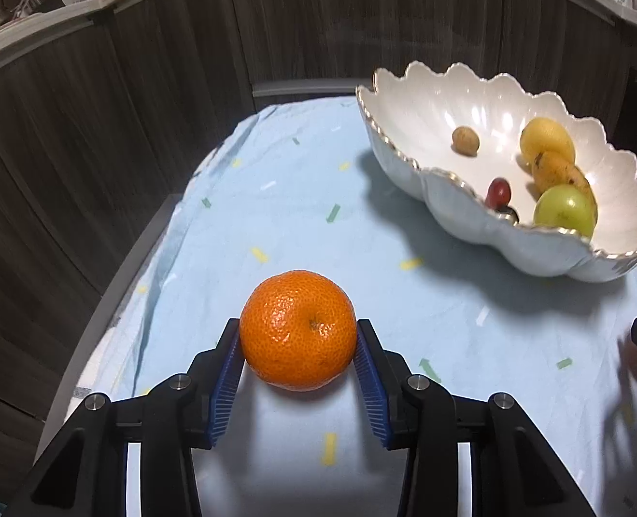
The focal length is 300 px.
Pixel (308, 235) sits 0.191 m from the camera.
From the lens, pixel (539, 163) is about 0.181 m away.
The distance between the lens and pixel (474, 249) is 0.177 m.
Along the viewing axis, pixel (278, 125) lies beyond pixel (406, 435) by 0.237 m.
